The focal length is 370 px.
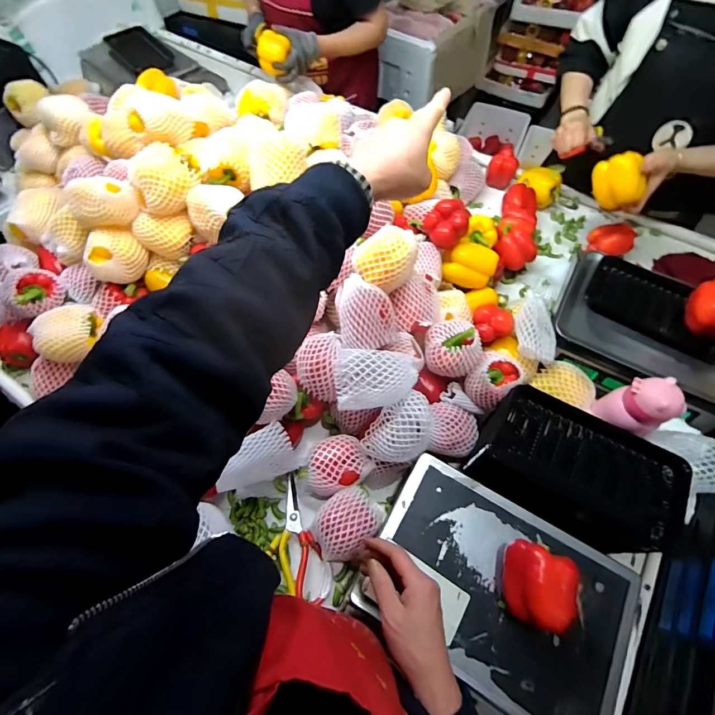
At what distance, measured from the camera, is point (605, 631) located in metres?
0.47

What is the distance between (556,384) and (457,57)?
4.952 feet

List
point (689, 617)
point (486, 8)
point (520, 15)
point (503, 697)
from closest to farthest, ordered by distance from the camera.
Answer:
point (503, 697)
point (689, 617)
point (486, 8)
point (520, 15)

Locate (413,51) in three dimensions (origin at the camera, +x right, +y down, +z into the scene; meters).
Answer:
(0.216, -1.176, 1.414)

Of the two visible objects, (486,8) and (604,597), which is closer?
(604,597)

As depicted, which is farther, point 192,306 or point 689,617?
point 689,617

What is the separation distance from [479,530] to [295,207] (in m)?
0.49

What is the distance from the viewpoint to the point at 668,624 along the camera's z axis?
1.693 ft

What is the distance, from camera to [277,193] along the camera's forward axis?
270mm

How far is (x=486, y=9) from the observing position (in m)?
1.48

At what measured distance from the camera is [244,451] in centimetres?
55.8

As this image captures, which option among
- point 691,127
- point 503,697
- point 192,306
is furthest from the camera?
point 691,127

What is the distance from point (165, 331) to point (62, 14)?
1524 mm

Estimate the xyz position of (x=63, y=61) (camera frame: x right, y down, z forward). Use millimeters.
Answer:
(-913, -922, 1146)

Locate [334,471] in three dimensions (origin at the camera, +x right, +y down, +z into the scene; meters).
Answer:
(-0.037, 0.183, 0.589)

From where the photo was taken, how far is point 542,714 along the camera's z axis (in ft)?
1.44

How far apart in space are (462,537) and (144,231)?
0.74 m

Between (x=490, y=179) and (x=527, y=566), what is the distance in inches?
36.80

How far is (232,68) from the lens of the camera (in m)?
1.25

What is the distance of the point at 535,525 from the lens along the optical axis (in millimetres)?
530

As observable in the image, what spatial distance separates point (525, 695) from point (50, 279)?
1000 millimetres

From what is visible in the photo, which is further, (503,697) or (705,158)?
(705,158)

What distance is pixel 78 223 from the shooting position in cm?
68.8
